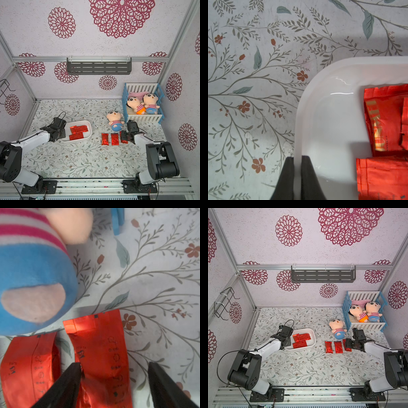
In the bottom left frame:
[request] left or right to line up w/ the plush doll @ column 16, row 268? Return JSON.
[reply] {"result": "left"}
